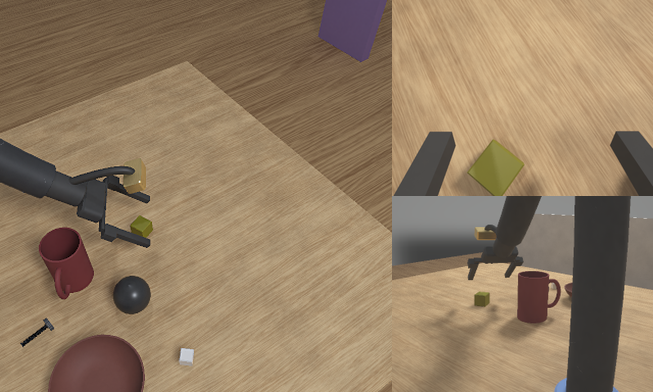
Operator: Quick one: the block at pixel (496,169) nearer the lens than pixel (425,3)?
Robot: Yes
Operator: How far back from the lens is pixel (514,57), in millimetres? No need to be exact. Reply in plain English.
Robot: Around 196 mm.
Operator: Estimate the camera's range to pixel (604,185). Answer in millimetres. No need to be exact. Reply in plain English.
Robot: Close to 161 mm.
Operator: What distance is pixel (618,194) from the camera at, in millimetres? No need to be exact. Reply in plain English.
Robot: I'd estimate 159 mm.
Operator: What's the distance from my viewpoint to pixel (651,49), in millimetres? No need to be exact. Reply in plain English.
Robot: It's roughly 202 mm from the lens.
Operator: How far from the camera would you say pixel (416,40) is, in millimetres? No need to be exact. Reply in plain English.
Robot: Close to 200 mm.
Operator: How far away from the viewer does pixel (608,100) sit, in millimetres? No need to be exact. Reply in plain English.
Robot: Around 184 mm.
